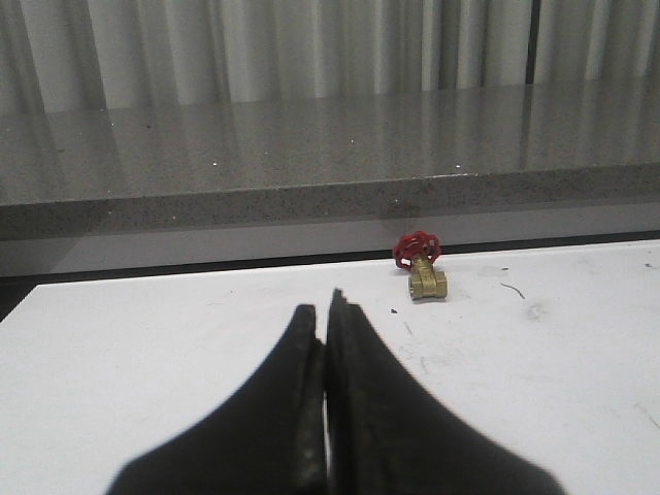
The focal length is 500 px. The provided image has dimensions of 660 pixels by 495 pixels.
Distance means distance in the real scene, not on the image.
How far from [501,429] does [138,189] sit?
0.443 m

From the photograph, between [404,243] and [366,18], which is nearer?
[404,243]

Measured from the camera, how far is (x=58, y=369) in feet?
1.402

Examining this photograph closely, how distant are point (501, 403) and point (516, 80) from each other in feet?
3.292

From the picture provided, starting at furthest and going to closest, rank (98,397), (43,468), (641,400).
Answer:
(98,397) > (641,400) > (43,468)

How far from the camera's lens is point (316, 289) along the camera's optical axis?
20.85 inches

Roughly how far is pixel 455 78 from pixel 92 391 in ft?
3.447

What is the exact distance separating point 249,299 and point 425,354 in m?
0.191

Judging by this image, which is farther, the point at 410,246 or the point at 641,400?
the point at 410,246

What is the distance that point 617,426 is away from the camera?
0.337 meters

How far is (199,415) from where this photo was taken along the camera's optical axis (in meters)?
0.368

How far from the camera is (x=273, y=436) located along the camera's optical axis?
0.219 ft

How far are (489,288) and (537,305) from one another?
0.050 meters

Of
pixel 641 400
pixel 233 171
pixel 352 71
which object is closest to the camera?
pixel 641 400

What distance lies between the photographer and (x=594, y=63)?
3.882 ft

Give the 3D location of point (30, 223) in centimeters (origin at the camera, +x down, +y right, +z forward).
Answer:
(-0.1, -32.8, 55.7)

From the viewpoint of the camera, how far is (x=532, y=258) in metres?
0.567

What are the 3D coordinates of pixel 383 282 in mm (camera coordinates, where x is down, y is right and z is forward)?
(61, 55, 535)

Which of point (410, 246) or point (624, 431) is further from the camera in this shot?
point (410, 246)

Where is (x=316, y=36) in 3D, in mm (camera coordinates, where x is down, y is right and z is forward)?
(-419, -33, 1131)

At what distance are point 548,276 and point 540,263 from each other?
0.030 m

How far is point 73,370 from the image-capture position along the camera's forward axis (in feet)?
1.394

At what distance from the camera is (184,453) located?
6.2 centimetres
